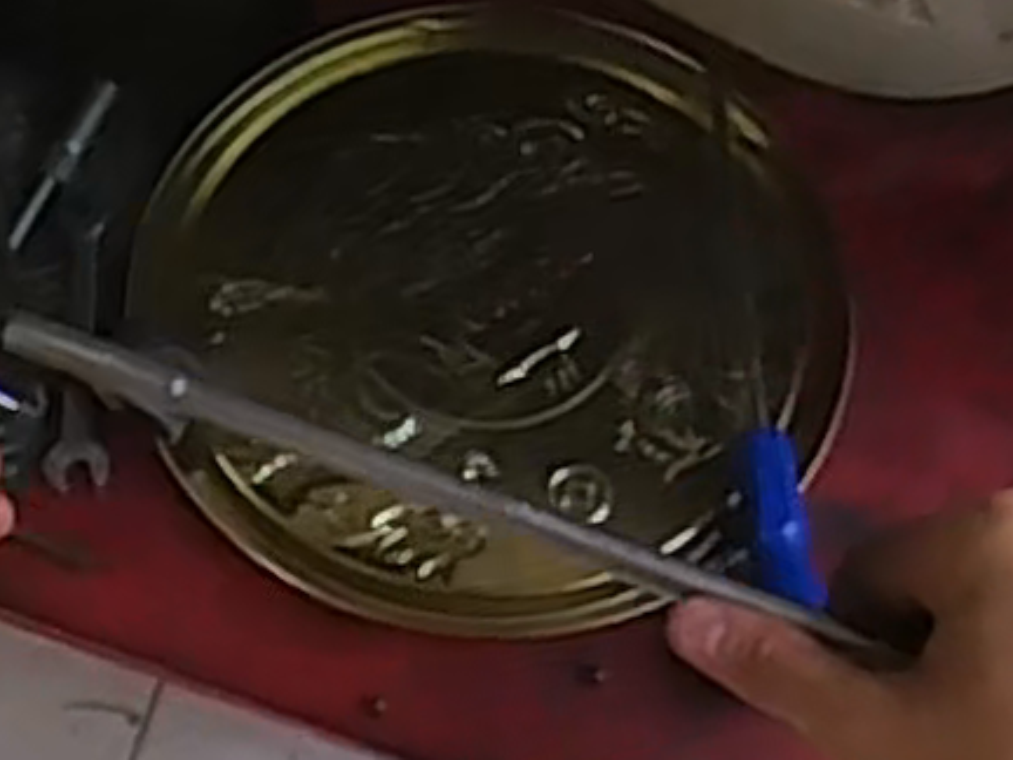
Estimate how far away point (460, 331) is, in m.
0.642
